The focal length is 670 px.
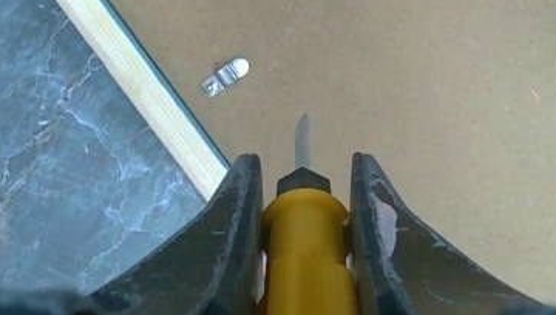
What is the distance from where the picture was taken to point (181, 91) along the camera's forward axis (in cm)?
29.1

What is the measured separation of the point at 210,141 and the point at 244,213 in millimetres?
188

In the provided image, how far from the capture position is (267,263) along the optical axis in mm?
89

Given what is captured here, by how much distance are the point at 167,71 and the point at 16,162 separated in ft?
0.262

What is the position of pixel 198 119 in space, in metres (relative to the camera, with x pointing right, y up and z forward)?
(-0.034, 0.017, 0.293)

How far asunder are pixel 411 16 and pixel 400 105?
0.130ft

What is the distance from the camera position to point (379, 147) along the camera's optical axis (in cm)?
29.5

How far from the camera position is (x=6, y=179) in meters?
0.306

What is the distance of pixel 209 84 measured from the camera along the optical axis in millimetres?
290

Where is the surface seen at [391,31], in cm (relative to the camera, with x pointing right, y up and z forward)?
(5.0, 5.5, 28.5)

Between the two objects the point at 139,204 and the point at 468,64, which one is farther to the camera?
the point at 139,204

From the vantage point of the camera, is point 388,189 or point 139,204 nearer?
point 388,189

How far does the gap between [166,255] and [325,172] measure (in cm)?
20.4

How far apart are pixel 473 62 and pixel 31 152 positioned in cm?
19.9

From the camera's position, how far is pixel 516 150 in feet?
0.967

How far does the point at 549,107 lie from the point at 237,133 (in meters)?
0.139

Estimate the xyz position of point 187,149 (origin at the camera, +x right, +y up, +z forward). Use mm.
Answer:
(-38, 4, 286)

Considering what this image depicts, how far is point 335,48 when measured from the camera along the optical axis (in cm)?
28.7

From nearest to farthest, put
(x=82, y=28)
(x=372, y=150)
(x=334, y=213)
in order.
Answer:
1. (x=334, y=213)
2. (x=82, y=28)
3. (x=372, y=150)

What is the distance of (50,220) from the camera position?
0.309 metres

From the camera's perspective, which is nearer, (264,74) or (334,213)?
(334,213)

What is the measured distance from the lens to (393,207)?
109 millimetres

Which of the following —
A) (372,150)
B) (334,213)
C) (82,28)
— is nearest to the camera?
(334,213)
